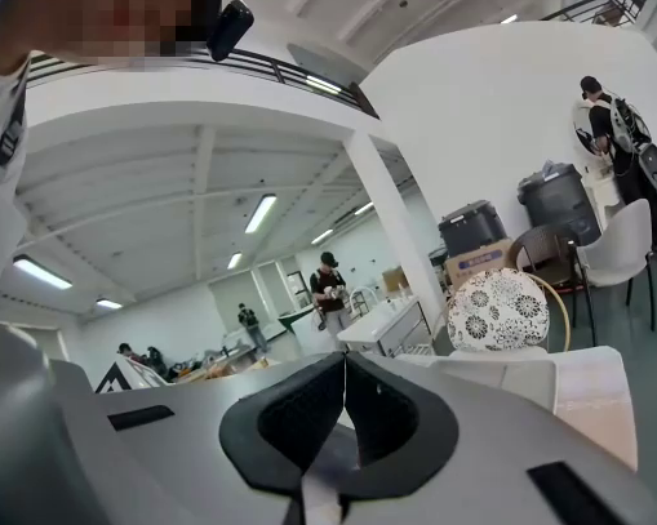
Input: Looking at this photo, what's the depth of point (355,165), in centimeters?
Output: 202.0 cm
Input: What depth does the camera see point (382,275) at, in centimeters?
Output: 533.7 cm
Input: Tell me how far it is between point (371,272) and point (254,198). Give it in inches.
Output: 141.3 in
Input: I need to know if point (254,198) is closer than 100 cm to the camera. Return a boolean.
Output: false
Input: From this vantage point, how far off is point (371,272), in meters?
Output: 5.289 m
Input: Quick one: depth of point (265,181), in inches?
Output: 101.6 in
